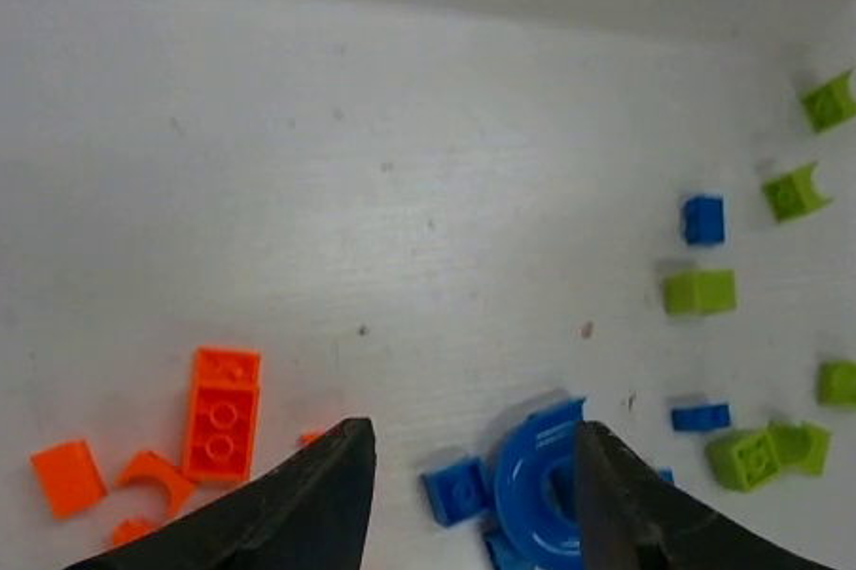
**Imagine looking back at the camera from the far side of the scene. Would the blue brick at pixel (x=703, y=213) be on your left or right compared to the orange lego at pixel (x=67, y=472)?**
left

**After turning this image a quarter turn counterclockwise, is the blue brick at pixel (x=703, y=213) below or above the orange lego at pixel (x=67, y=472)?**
above

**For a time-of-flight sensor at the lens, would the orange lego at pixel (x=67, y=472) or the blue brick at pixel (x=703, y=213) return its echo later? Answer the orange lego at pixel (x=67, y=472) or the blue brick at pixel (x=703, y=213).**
the blue brick

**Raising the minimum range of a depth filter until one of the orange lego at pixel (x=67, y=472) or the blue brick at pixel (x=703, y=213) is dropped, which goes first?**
the orange lego

